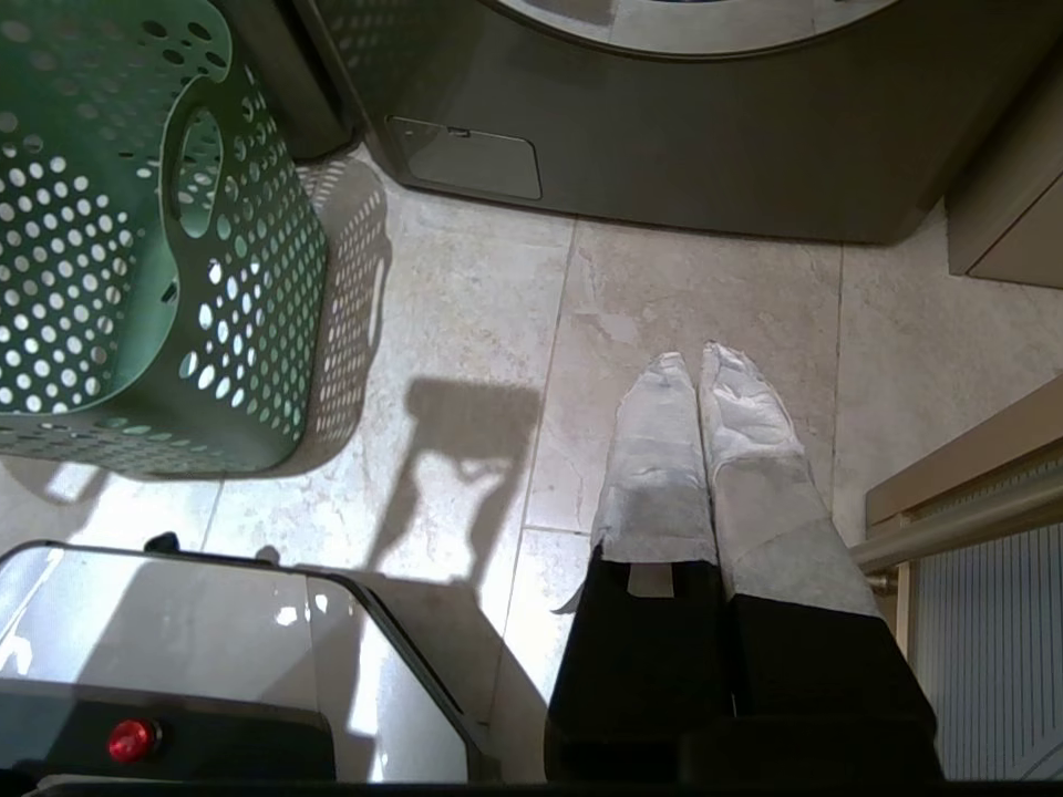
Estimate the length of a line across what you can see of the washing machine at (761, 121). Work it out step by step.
Physical size ≈ 63.1 cm
Opposite edges: (364, 121), (993, 121)
Apparent size = 993 - 364 = 629 px
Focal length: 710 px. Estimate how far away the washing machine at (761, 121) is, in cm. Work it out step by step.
Depth = focal length * physical size / apparent size = 710 * 63.1 / 629 = 71.2 cm
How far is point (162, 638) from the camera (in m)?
0.48
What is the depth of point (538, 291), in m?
0.85
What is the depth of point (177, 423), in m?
0.57
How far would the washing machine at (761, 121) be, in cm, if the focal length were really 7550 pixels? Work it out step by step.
Depth = focal length * physical size / apparent size = 7550 * 63.1 / 629 = 757.4 cm
